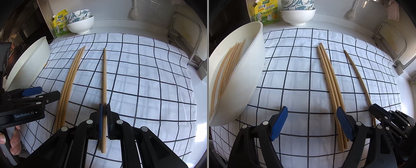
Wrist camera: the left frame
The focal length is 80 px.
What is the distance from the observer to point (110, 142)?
10.0 cm

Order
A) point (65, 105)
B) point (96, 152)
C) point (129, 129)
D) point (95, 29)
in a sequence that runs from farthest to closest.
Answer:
point (95, 29), point (65, 105), point (96, 152), point (129, 129)

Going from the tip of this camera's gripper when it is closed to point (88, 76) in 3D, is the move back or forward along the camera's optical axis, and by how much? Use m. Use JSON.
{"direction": "forward", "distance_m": 0.037}

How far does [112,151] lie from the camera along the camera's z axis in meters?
0.092

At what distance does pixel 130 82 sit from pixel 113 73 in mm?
40

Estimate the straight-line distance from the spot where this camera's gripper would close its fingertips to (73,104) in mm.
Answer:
59

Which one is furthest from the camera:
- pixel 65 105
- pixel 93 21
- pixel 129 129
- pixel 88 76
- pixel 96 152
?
pixel 93 21

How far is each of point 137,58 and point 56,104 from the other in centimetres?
21.4

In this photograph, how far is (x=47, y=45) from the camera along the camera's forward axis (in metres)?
0.209

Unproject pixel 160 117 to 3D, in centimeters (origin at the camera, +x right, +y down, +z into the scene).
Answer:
(9.6, 5.1, 10.4)

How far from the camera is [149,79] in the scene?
0.141 metres

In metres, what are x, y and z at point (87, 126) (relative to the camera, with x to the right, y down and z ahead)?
(-0.015, 0.037, 0.069)

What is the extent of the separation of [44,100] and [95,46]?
20.0 cm

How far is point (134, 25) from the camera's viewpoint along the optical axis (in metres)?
0.276

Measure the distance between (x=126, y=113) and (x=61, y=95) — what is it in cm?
12.8

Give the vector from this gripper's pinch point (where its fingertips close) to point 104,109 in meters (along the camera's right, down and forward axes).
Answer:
(0.000, -0.002, -0.004)

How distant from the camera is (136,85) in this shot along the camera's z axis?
0.140 metres

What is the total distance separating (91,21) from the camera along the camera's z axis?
252 millimetres

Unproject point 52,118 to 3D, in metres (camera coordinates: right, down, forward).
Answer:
(-0.103, 0.061, 0.129)

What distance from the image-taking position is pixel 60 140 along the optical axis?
0.161 feet

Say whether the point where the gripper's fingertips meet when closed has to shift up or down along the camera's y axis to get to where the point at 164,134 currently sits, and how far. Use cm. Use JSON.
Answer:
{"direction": "down", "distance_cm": 4.2}

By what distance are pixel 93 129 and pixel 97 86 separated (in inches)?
3.58

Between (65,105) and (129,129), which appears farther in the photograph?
(65,105)

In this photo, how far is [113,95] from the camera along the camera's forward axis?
0.137m

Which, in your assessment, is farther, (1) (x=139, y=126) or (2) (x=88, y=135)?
(1) (x=139, y=126)

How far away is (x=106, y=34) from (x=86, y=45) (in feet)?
0.233

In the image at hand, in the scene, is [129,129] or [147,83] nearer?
[129,129]
